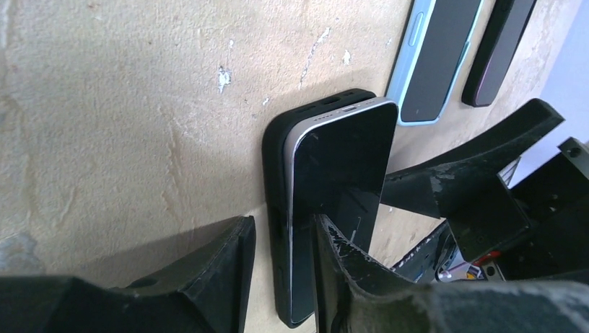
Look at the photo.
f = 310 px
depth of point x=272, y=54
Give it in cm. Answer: 12.4 centimeters
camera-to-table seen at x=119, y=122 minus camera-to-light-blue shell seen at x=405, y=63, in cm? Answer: -8.5 centimeters
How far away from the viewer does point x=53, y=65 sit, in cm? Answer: 7.9 centimeters
